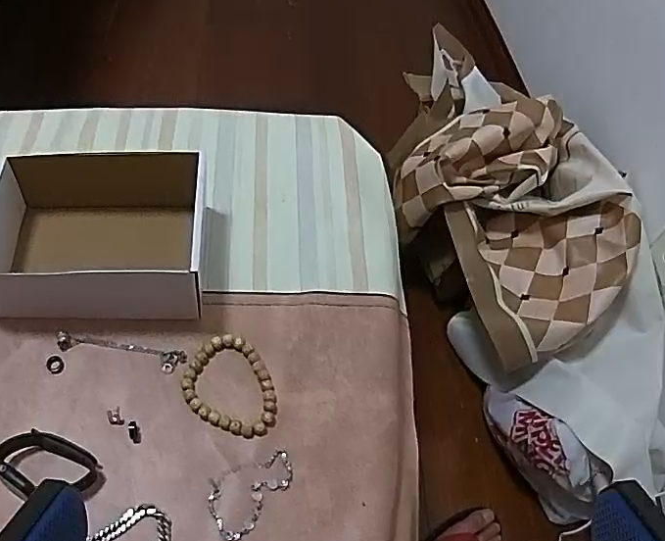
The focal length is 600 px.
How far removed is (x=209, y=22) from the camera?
4.626ft

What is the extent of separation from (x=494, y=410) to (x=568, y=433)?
14.4 centimetres

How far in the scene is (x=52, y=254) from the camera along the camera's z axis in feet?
1.593

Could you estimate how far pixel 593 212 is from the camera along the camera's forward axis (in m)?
0.844

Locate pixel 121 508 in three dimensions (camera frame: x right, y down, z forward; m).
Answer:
(-0.149, 0.164, 0.381)

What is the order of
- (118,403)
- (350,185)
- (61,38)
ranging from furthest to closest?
(61,38) > (350,185) > (118,403)

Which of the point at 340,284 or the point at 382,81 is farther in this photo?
the point at 382,81

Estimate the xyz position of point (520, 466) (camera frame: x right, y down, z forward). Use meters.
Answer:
(0.272, 0.279, 0.808)

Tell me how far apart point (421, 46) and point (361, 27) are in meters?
0.161

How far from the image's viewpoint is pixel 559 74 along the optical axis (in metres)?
1.155

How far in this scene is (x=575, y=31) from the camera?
1.082m

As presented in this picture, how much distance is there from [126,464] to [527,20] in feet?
4.276

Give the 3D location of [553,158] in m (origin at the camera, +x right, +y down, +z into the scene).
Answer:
(0.350, -0.182, 0.903)

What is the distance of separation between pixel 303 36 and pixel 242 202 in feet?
3.348

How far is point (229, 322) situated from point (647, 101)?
791mm

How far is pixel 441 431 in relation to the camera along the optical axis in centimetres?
90.9

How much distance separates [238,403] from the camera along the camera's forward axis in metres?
0.439

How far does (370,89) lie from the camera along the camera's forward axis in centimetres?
134.1

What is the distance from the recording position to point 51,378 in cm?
42.5

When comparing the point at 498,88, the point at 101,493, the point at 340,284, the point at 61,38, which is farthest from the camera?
the point at 61,38

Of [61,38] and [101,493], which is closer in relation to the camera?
[101,493]

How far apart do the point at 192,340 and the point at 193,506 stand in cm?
13.1

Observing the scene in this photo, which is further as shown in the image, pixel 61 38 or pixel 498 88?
pixel 61 38
